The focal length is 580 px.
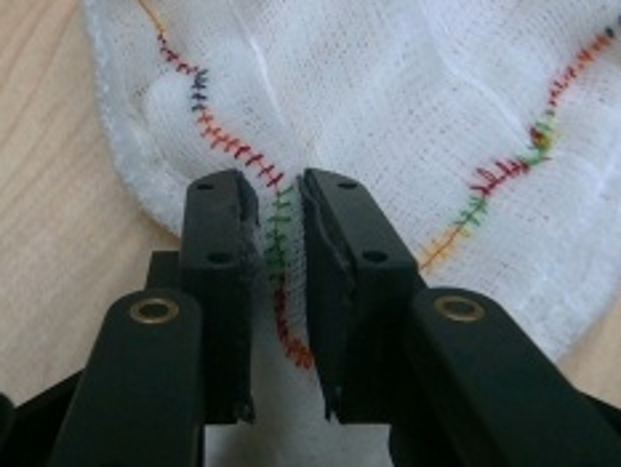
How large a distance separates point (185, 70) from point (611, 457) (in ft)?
0.30

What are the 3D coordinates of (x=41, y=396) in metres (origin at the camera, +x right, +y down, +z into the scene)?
(-0.032, 0.020, 0.066)

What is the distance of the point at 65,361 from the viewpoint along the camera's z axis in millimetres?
102

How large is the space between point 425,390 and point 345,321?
0.01 metres

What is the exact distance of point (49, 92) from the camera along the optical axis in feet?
0.39

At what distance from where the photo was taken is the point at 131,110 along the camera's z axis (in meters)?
0.11

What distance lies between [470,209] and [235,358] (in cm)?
5.3

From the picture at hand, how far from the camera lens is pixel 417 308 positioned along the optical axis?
0.08 meters

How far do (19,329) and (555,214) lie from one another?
0.349 ft

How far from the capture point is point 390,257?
7.9 cm

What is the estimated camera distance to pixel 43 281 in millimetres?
105

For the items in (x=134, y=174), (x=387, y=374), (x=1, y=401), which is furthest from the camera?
(x=134, y=174)

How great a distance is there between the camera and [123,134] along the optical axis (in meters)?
0.11

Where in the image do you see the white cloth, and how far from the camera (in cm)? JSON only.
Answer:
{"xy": [414, 78], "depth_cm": 11.5}

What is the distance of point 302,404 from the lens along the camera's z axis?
96 millimetres

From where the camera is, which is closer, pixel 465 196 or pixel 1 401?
pixel 1 401

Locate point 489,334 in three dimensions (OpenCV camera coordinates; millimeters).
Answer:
(21, 12, 72)

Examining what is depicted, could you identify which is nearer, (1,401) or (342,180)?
(1,401)
